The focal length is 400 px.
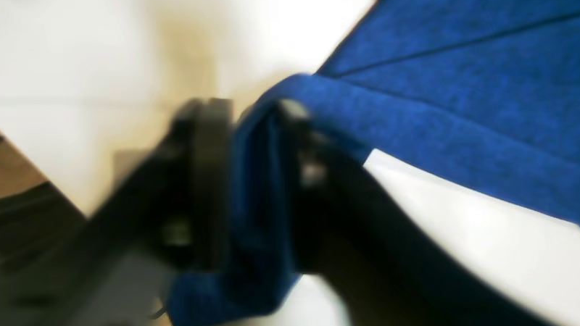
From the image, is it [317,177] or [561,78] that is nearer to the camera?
[317,177]

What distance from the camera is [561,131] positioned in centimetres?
15.6

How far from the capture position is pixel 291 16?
0.498 ft

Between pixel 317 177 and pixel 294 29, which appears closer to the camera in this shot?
pixel 317 177

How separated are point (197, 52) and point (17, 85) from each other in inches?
3.09

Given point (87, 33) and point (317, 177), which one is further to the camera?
point (87, 33)

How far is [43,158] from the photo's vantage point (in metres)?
0.16

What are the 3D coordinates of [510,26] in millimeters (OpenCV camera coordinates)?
(78, -49, 151)

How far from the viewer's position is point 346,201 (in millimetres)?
79

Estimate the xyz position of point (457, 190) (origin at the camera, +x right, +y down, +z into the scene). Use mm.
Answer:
(64, 11, 161)

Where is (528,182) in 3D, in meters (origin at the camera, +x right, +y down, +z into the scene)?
(0.088, 0.007, 0.158)

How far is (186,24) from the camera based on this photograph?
0.15 meters

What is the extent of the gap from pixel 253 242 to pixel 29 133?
0.11 metres

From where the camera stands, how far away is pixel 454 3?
0.493ft

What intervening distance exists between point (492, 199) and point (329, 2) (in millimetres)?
98

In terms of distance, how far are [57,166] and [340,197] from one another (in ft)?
0.44

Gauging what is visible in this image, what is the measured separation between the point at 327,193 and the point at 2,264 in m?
0.20

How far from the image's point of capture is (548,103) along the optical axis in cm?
15.5

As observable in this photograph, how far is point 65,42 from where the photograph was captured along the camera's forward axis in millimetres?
153

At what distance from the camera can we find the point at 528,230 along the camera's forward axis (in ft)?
0.53

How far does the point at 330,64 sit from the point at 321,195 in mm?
82
